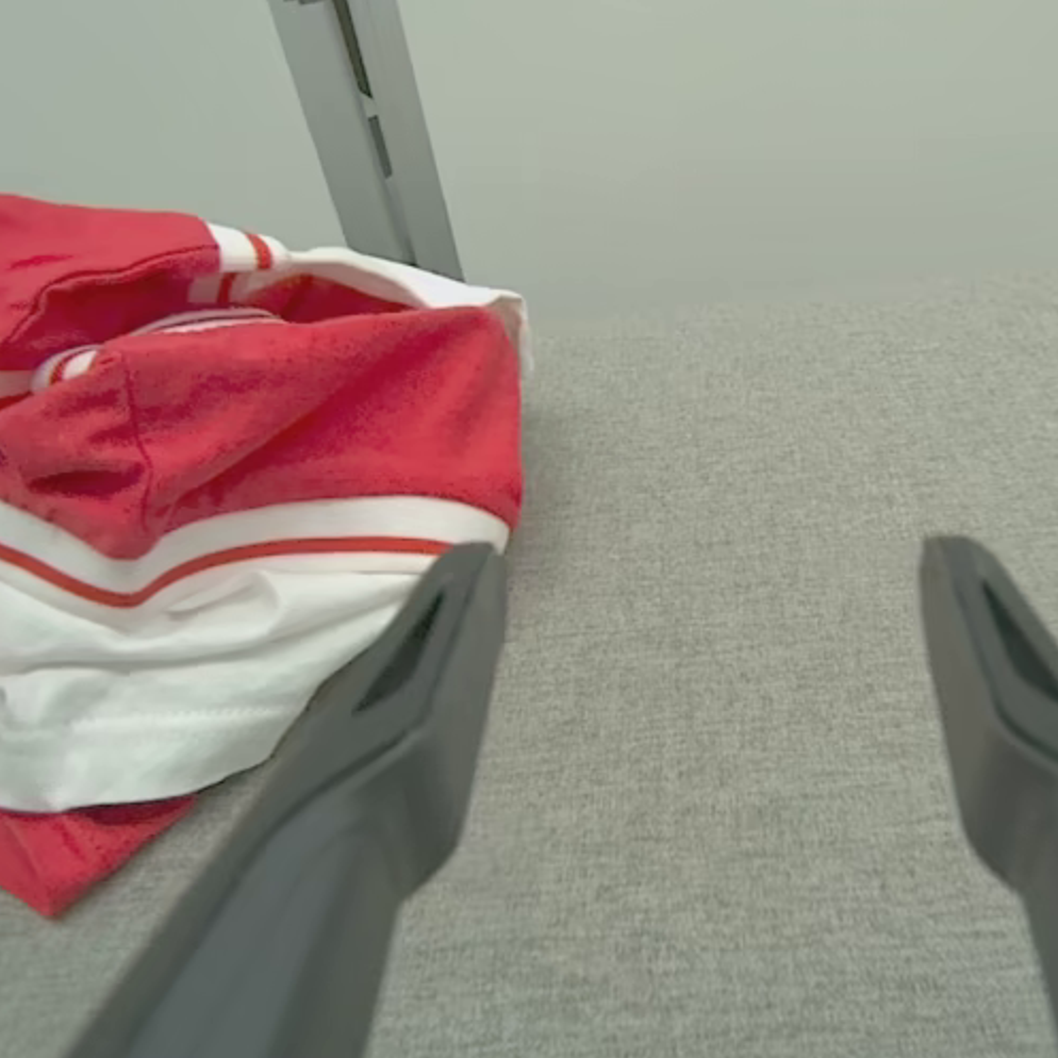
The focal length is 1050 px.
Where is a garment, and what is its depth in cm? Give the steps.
Position in the image: (207, 407)
Endpoints: (64, 809), (193, 217)
Apparent size = sqrt((193 - 64)^2 + (809 - 217)^2) = 606 px
Real size: about 13.2 cm
Distance = focal length * real size / apparent size = 1050 * 13.2 / 606 = 22.9 cm
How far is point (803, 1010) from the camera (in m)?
0.183
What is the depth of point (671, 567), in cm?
28.2
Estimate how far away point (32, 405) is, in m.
0.212
